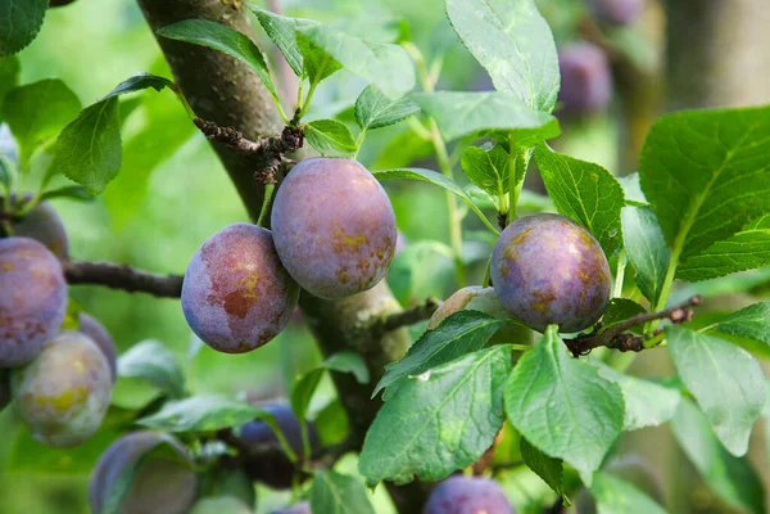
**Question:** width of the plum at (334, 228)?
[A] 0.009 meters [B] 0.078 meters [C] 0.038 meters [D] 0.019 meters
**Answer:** C

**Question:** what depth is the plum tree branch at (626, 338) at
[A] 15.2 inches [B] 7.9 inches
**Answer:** A

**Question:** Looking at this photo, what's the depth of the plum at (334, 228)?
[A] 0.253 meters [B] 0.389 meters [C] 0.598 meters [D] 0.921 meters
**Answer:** B

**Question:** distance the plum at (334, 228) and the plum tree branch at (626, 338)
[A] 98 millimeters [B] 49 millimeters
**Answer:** A

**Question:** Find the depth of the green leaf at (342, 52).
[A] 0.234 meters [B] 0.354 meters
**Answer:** B

